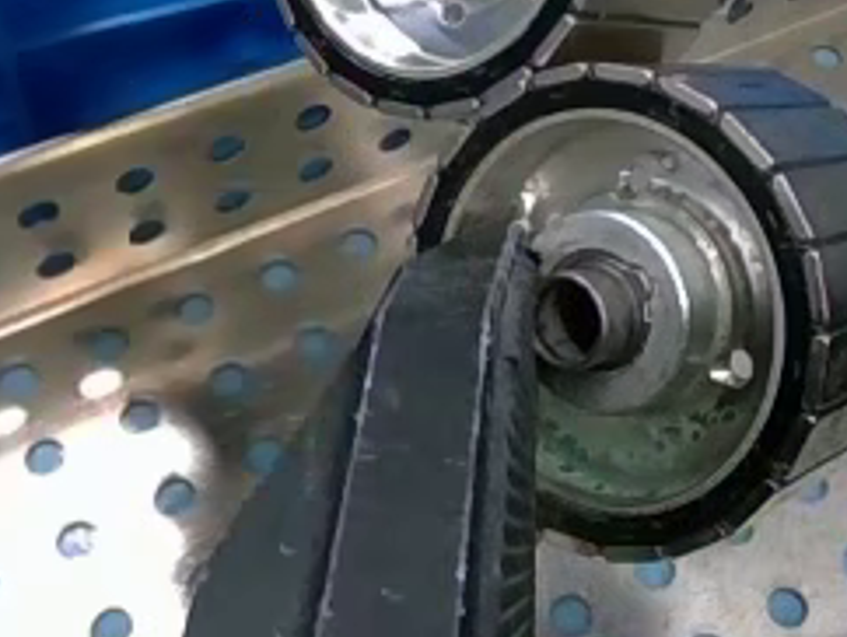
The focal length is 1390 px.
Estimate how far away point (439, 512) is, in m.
0.066
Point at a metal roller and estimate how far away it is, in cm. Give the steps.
Position in the image: (722, 225)
Edges: (595, 67), (780, 483)
Apparent size = √((780 − 595)² + (483 − 67)²) = 455 px
Physical size ≈ 3.3 cm
Distance from the camera = focal length × physical size ÷ apparent size = 1390 × 3.3 ÷ 455 = 10.1 cm
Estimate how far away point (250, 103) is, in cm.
21.9
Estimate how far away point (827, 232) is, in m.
0.095
